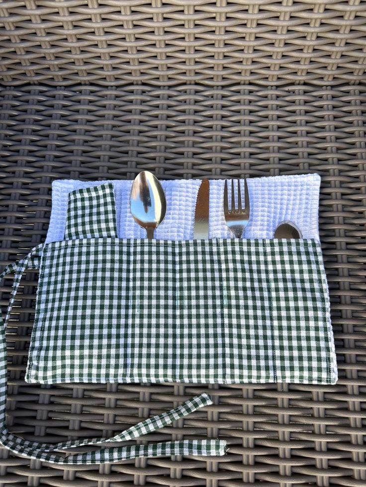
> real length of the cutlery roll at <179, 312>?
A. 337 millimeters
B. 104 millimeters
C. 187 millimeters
A.
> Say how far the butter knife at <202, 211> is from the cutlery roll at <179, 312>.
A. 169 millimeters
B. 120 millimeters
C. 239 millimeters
B.
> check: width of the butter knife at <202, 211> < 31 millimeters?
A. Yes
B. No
A.
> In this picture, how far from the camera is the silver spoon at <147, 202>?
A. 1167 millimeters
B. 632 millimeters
B.
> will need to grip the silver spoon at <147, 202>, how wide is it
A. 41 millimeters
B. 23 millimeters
A.
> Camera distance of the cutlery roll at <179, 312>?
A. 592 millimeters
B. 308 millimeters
A.
